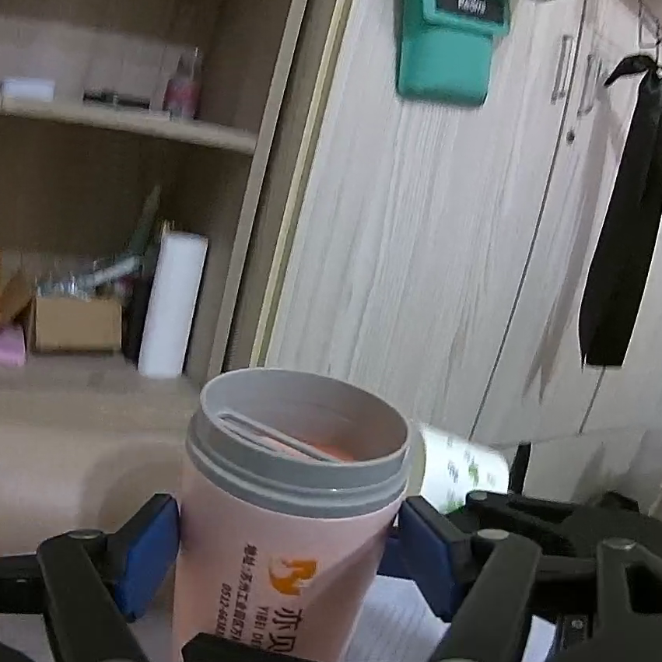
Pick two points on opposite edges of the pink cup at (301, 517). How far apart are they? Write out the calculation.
Physical size ~ 5.0 cm
Endpoints: (180, 511), (392, 523)
Apparent size = sqrt((392 - 180)**2 + (523 - 511)**2) = 212 px
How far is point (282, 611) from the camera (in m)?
0.13
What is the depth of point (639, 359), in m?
1.07
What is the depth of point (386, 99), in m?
0.57
